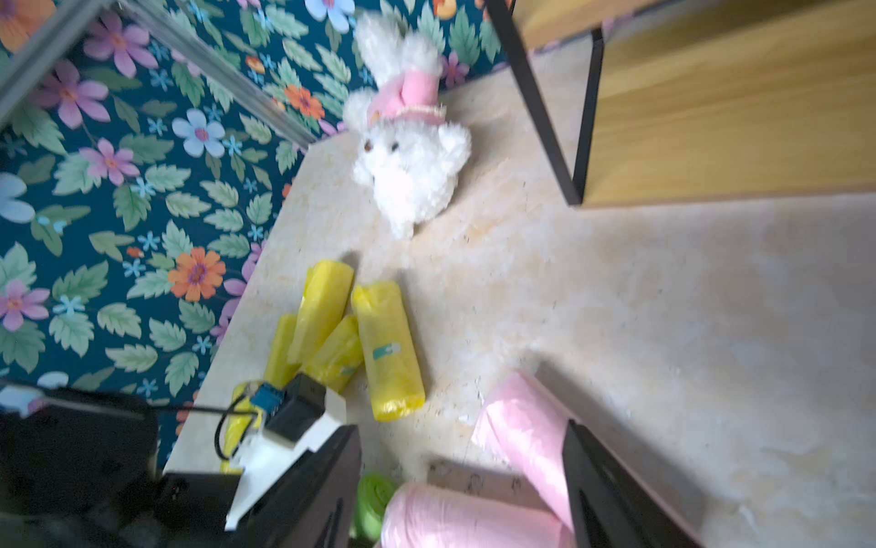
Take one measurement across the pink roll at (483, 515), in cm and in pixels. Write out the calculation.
True span: about 12.3 cm
Endpoints: (384, 515), (553, 515)
Span in pixels = 553 - 384 = 169 px
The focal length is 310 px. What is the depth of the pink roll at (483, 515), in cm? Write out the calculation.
Distance from the camera = focal length * true span / span in pixels = 310 * 12.3 / 169 = 22.6 cm
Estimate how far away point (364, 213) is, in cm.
51.2
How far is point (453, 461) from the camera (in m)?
0.274
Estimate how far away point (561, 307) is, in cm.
27.3
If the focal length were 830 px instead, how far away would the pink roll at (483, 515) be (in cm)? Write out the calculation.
Distance from the camera = focal length * true span / span in pixels = 830 * 12.3 / 169 = 60.4 cm
